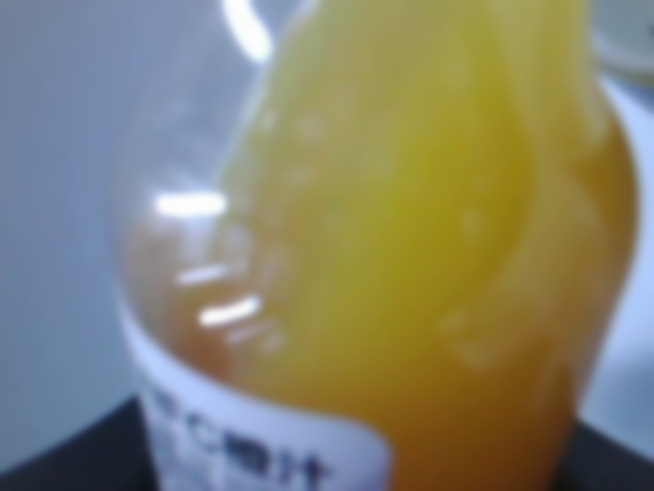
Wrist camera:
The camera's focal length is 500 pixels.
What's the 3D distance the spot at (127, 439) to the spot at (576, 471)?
About 61 mm apart.
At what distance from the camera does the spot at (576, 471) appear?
About 65 mm from the camera.
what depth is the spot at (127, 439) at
73 mm or so.
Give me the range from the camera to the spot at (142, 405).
Looks like 83 mm.
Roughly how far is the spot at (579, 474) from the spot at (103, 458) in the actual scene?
That's roughly 62 mm.
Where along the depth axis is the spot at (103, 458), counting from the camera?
67 mm from the camera.
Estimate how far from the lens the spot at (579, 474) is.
64 mm from the camera.
